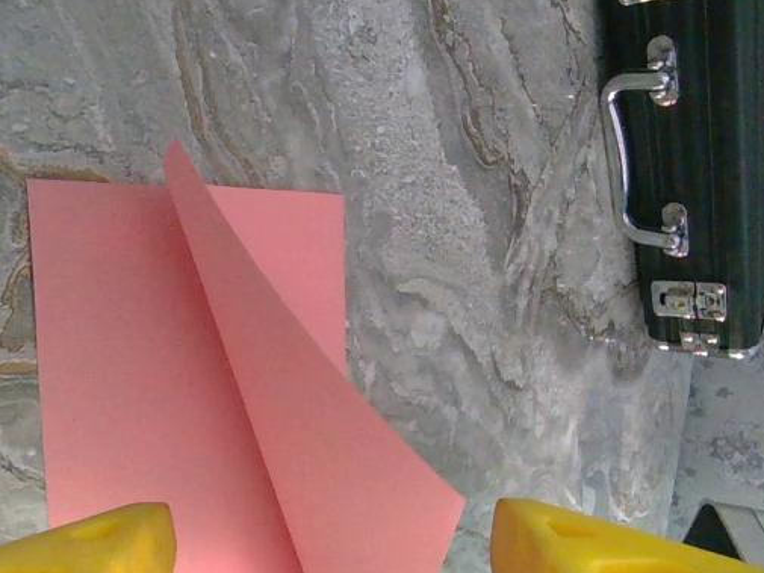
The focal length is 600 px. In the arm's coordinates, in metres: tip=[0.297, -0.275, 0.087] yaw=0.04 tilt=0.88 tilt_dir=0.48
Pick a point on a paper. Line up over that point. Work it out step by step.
Paper: pixel (195, 392)
Going straight down, the gripper lands at: (110, 437)
Gap right in the picture ≈ 0.022 m
Gap up in the picture ≈ 0.008 m
Picture right, in the arm's axes = (cos(yaw), sin(yaw)) = (cos(0.04), sin(0.04)) = (0.999, 0.040)
Picture up, in the arm's axes = (-sin(yaw), cos(yaw)) = (-0.040, 0.999)
Move = gap right × picture right + gap up × picture up = 0.022 × (0.999, 0.040) + 0.008 × (-0.040, 0.999) = (0.022, 0.009) m
Target = tip + move = (0.297, -0.275) + (0.022, 0.009) = (0.319, -0.266) m
Distance to move = √(0.022² + 0.009²) = 0.024 m
Lined up to begin with (within 0.02 m)? 0.024 ≥ 0.02, so no
